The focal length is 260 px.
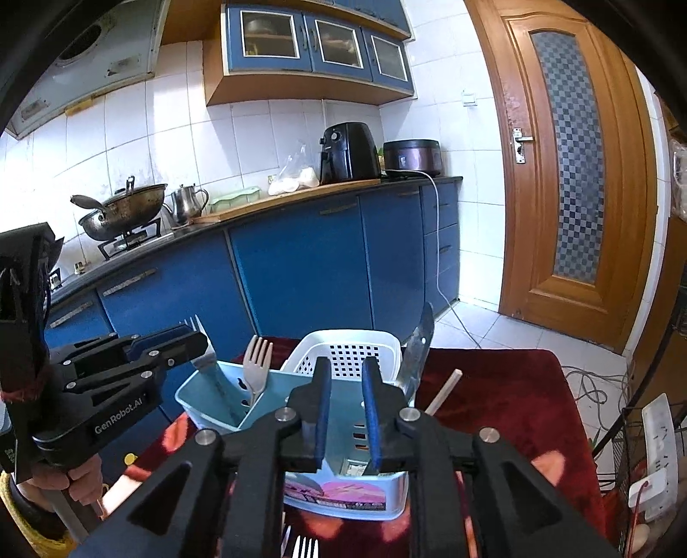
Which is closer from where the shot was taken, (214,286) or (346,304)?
(214,286)

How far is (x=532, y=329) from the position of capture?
119.5 centimetres

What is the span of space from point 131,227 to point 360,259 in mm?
799

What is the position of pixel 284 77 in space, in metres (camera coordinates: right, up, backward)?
(-0.241, 0.891, -0.764)

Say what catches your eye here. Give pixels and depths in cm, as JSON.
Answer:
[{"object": "pale fork", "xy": [256, 364], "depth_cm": 20.8}, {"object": "knife", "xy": [415, 356], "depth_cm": 15.3}, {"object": "wooden chopstick", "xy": [444, 392], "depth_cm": 14.0}, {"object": "red floral cloth", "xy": [506, 386], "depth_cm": 30.2}, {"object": "white basket", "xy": [348, 351], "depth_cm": 35.1}]

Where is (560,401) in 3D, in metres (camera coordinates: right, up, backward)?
(0.291, -0.139, -0.245)

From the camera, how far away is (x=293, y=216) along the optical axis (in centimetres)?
72.9

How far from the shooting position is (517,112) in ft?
2.651

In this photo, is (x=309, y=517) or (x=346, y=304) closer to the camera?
(x=309, y=517)

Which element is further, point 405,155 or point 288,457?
point 405,155

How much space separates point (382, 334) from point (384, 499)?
196 mm

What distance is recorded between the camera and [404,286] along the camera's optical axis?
1.170 m

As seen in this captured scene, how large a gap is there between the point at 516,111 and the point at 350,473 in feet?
4.784

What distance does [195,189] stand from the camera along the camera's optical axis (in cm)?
92.3

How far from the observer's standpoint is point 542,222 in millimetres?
977

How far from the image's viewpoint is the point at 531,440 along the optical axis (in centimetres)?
21.6

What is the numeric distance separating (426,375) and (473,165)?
4.265 ft

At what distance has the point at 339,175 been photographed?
105.2 centimetres
